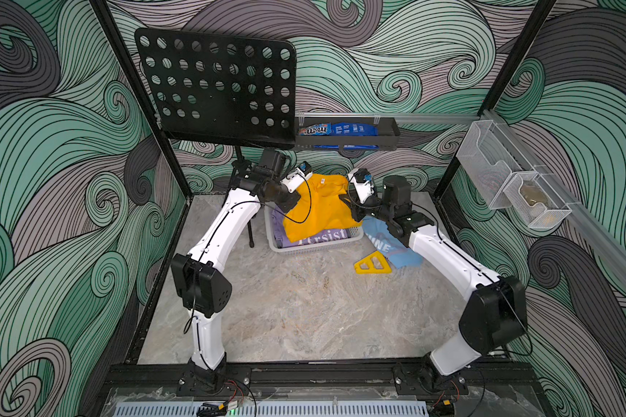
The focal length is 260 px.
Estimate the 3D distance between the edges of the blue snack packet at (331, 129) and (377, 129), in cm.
16.6
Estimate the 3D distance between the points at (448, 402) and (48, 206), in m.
1.104
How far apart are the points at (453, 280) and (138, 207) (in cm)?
95.9
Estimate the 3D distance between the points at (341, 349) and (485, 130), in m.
0.882
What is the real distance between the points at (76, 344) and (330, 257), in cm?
77.6
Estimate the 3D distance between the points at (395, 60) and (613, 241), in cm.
71.2
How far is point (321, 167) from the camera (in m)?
1.180
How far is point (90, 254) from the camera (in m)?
0.700
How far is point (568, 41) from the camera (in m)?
0.683
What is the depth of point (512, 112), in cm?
85.5
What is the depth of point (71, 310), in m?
0.641
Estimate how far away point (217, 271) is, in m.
0.493
